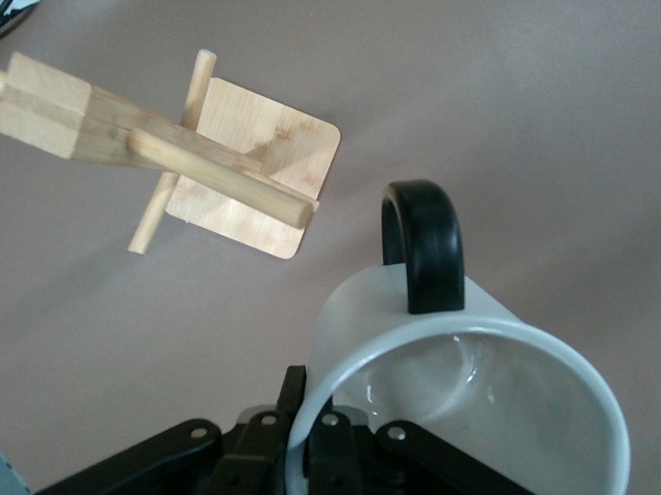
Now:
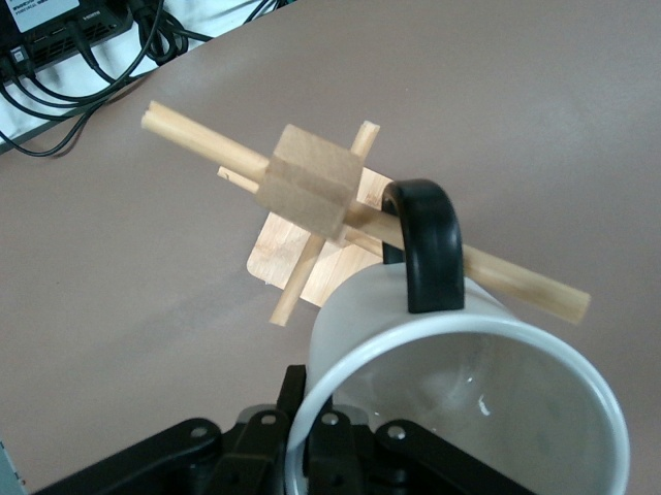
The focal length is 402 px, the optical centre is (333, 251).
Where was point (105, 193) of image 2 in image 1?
[9, 139]
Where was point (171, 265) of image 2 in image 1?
[90, 210]
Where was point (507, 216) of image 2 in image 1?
[415, 142]
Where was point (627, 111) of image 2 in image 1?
[531, 29]
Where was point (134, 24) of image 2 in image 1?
out of view
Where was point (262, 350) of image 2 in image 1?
[189, 285]
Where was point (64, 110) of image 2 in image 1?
out of view
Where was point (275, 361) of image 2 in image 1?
[202, 295]
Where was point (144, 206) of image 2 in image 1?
hidden
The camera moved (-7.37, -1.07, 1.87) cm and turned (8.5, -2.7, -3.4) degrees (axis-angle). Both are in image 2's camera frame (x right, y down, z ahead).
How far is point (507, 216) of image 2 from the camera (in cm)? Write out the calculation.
Match in image 1: (415, 142)
Lens distortion: small
Without the rotation = (415, 142) rotated by (-8.5, 2.7, 3.4) degrees = (437, 209)
Disparity in x = 437 − 507 = -70 px
Pixels from centre = 437 − 333 = 104 px
Depth = (focal length × move right − pixels from centre × move ahead) / disparity = (402 × (-7.37) − 104 × 1.87) / (-70) = (-2962.74 − 194.48) / (-70) = -3157.22 / (-70) = 45.1 cm
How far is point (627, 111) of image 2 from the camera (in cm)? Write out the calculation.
Match in image 1: (531, 29)
Lens distortion: small
Without the rotation = (531, 29) rotated by (-8.5, 2.7, 3.4) degrees = (552, 109)
Disparity in x = 552 − 627 = -75 px
Pixels from centre = 552 − 333 = 219 px
Depth = (focal length × move right − pixels from centre × move ahead) / disparity = (402 × (-7.37) − 219 × 1.87) / (-75) = (-2962.74 − 409.53) / (-75) = -3372.27 / (-75) = 45.0 cm
